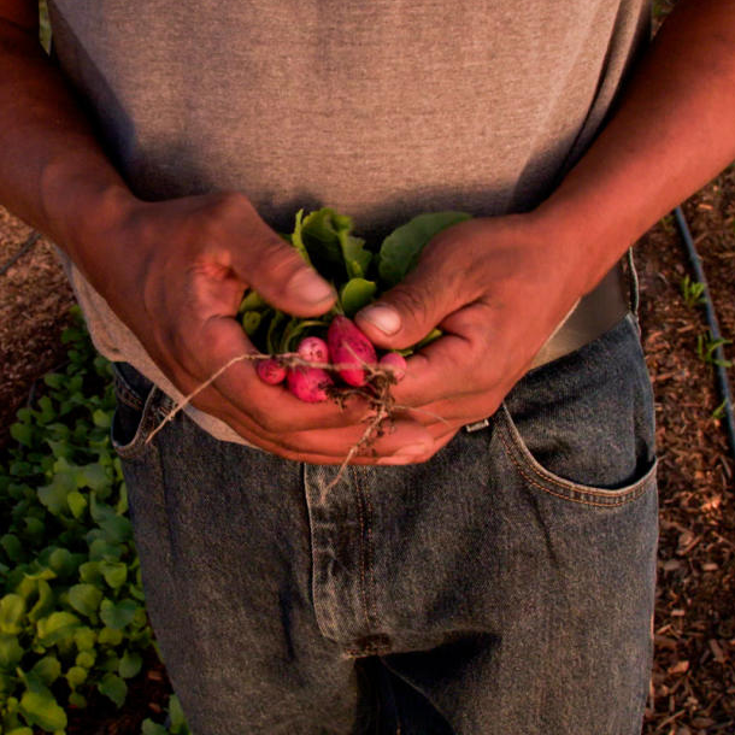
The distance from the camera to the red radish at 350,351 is 27.1 inches.
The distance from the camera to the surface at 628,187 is 29.5 inches.
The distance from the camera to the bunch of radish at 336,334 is 27.7 inches.
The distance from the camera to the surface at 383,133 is 28.7 inches.
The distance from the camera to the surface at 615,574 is 31.1 inches.
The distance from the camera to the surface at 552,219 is 28.6 inches.
